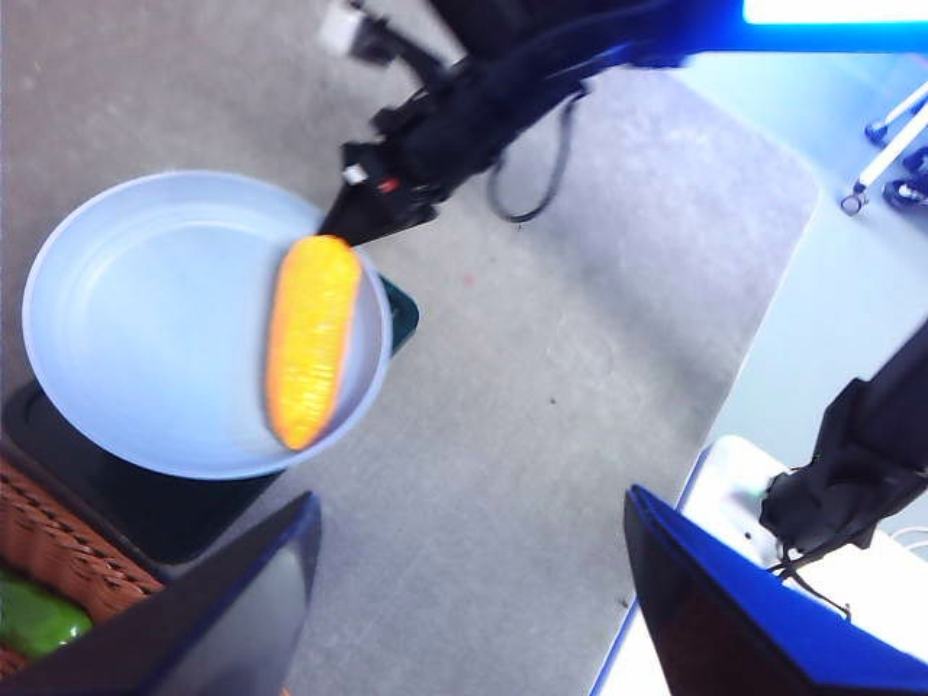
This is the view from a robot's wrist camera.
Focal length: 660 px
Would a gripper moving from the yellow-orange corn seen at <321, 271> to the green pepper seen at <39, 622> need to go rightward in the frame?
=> no
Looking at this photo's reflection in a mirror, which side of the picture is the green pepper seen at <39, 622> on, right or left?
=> right
